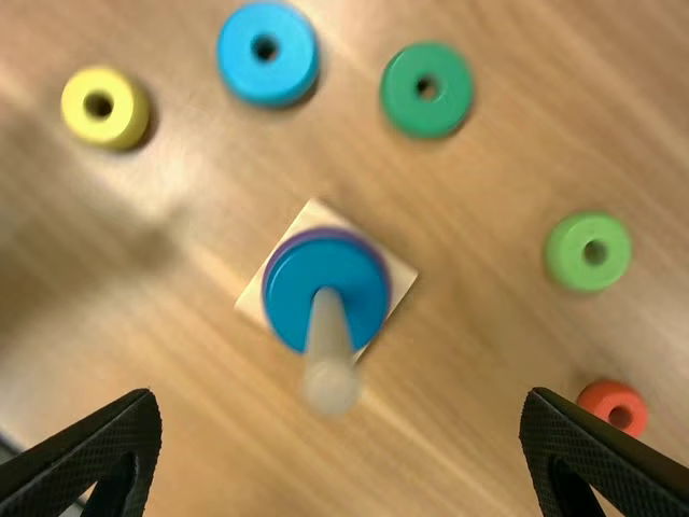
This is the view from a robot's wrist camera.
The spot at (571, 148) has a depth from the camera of 282 millimetres.
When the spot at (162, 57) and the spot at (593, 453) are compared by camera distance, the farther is the spot at (162, 57).
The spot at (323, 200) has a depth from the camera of 278 millimetres.
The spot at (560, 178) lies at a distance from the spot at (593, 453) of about 258 millimetres.
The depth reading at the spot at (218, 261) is 278 millimetres.
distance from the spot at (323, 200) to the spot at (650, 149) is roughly 228 millimetres
